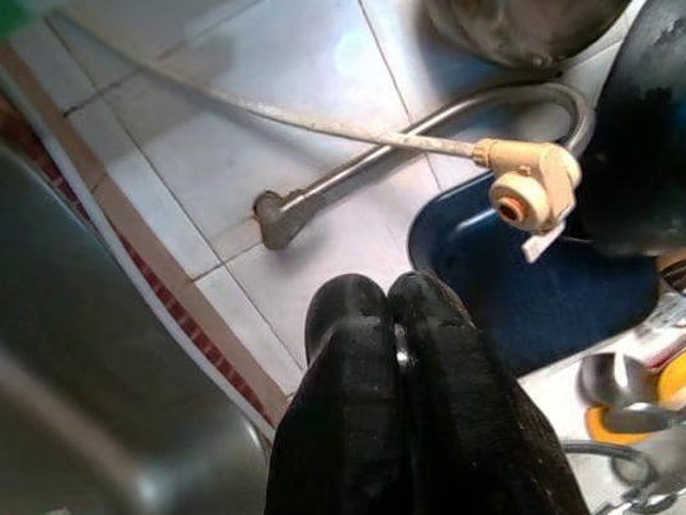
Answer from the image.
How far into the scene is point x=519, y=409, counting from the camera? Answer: Approx. 61 mm
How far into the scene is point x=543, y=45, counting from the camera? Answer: Approx. 401 mm
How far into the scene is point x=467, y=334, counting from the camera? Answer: Approx. 73 mm
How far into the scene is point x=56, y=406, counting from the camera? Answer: Approx. 438 mm
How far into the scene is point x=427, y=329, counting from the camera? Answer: Approx. 75 mm
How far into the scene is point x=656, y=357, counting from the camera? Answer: Approx. 705 mm
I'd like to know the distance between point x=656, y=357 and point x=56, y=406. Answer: Approx. 739 mm
